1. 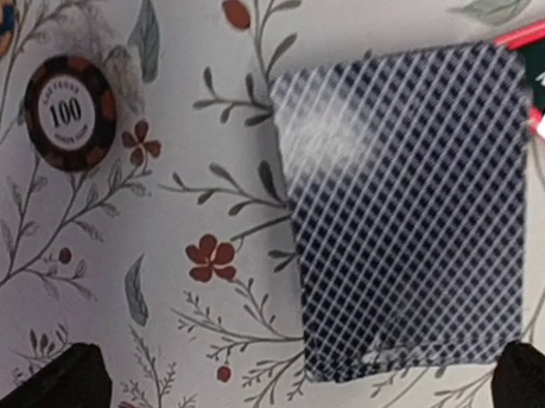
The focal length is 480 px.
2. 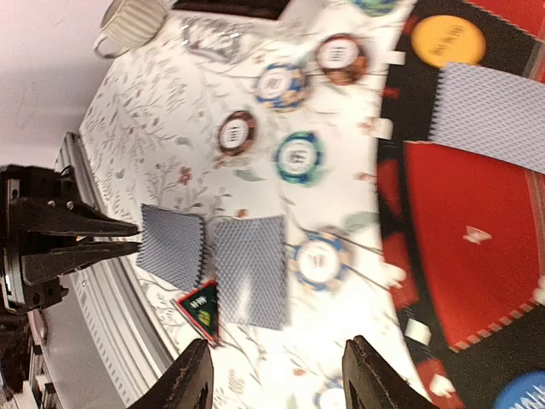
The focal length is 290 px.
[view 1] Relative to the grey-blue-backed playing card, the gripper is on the left.
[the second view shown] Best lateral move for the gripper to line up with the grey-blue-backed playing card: right.
